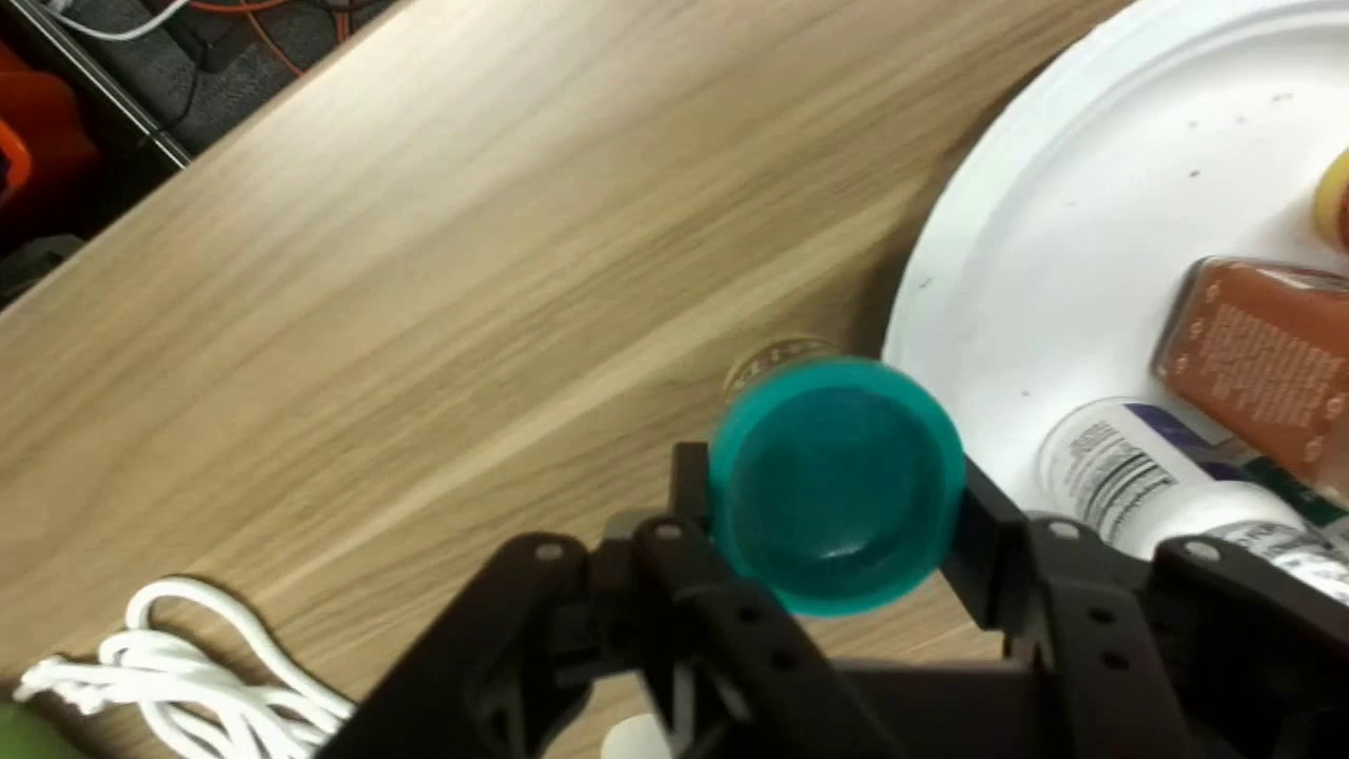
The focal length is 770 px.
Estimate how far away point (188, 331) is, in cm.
25.2
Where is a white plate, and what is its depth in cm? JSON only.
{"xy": [1150, 161], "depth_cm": 22.5}
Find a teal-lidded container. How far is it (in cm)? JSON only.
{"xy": [836, 478], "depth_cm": 15.1}
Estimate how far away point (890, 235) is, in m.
0.24
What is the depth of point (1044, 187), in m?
0.23
